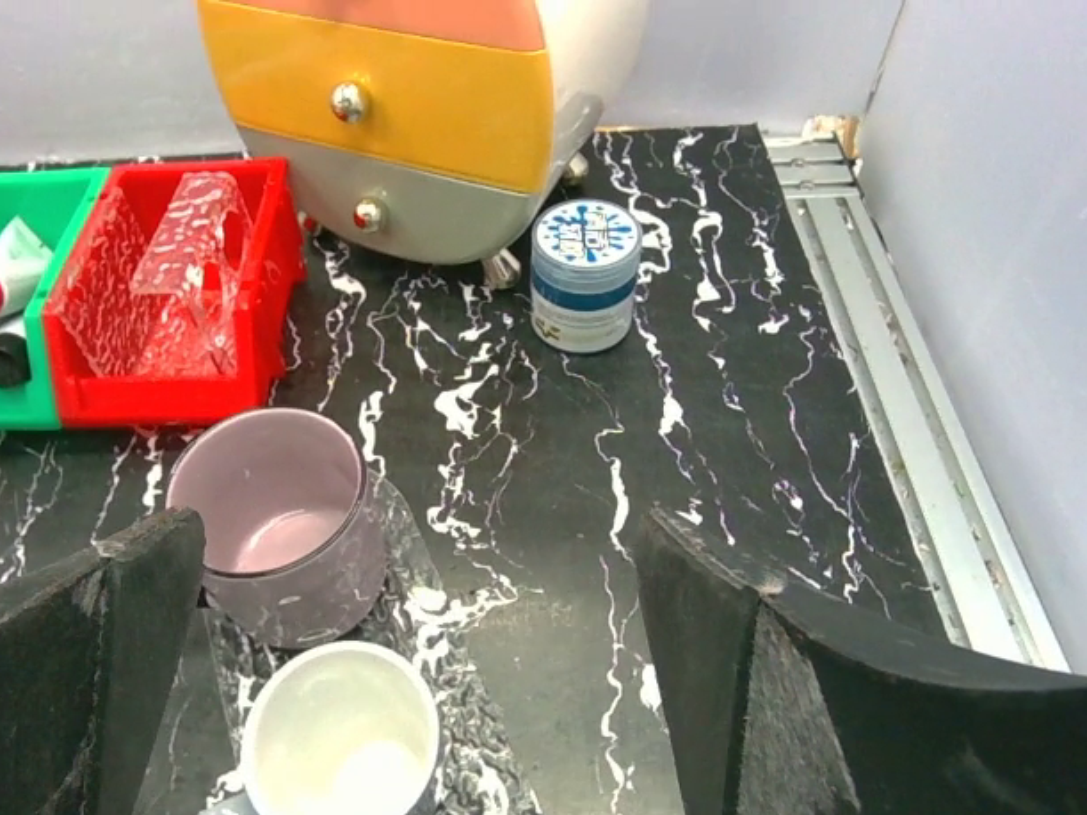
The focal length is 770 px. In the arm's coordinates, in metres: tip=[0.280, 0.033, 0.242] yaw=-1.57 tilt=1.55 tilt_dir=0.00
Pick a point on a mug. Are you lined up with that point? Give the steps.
Mug: at (340, 739)
Going straight down, the gripper lands at: (488, 810)
Gap right in the picture ~ -0.048 m
Gap up in the picture ~ 0.008 m
Picture right, in the arm's axes = (cos(yaw), sin(yaw)) = (cos(-1.57), sin(-1.57)) = (0.001, -1.000)
Picture up, in the arm's axes = (-sin(yaw), cos(yaw)) = (1.000, 0.001)
Move = gap right * picture right + gap up * picture up = -0.048 * (0.001, -1.000) + 0.008 * (1.000, 0.001) = (0.008, 0.048) m
Goal = tip + move = (0.280, 0.033) + (0.008, 0.048) = (0.288, 0.081) m
Length of the move = sqrt(0.008**2 + 0.048**2) = 0.049 m
Lined up (within 0.02 m)? 0.049 >= 0.02, so no
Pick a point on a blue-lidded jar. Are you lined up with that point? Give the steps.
Blue-lidded jar: at (587, 235)
Going straight down, the gripper lands at: (488, 810)
Gap right in the picture ~ 0.074 m
Gap up in the picture ~ 0.287 m
Picture right, in the arm's axes = (cos(yaw), sin(yaw)) = (cos(-1.57), sin(-1.57)) = (0.001, -1.000)
Picture up, in the arm's axes = (-sin(yaw), cos(yaw)) = (1.000, 0.001)
Move = gap right * picture right + gap up * picture up = 0.074 * (0.001, -1.000) + 0.287 * (1.000, 0.001) = (0.287, -0.074) m
Goal = tip + move = (0.280, 0.033) + (0.287, -0.074) = (0.567, -0.041) m
Length of the move = sqrt(0.287**2 + (-0.074)**2) = 0.296 m
Lined up (within 0.02 m)? 0.296 >= 0.02, so no
